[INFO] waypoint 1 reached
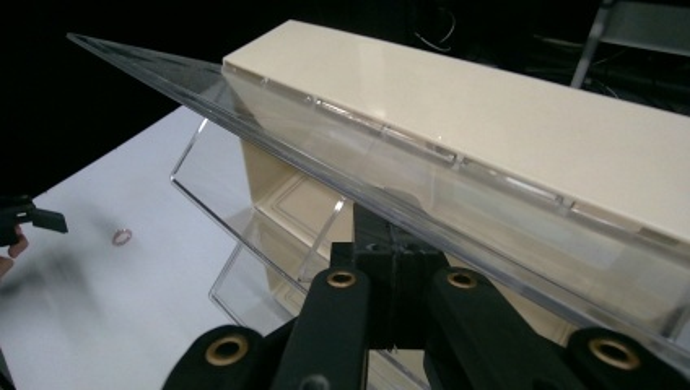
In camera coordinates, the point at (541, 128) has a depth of 149 millimetres.
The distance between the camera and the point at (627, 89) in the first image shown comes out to 1507 millimetres.
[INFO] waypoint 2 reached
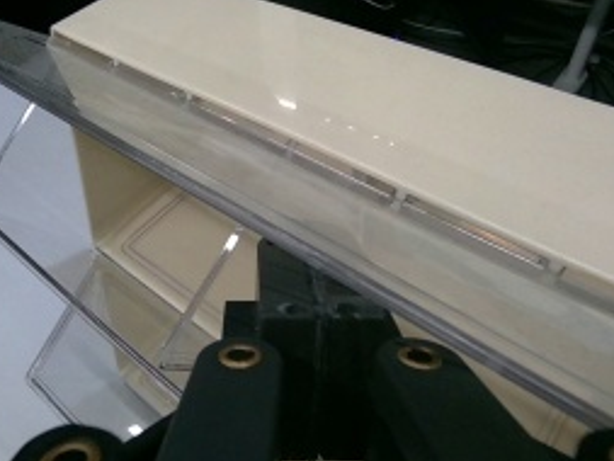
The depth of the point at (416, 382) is 67 millimetres.
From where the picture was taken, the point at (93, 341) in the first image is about 401 millimetres away.
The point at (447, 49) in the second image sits 1796 millimetres from the camera.
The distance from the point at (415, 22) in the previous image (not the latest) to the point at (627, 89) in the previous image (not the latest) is 956 millimetres.
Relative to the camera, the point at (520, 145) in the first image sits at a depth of 145 millimetres.
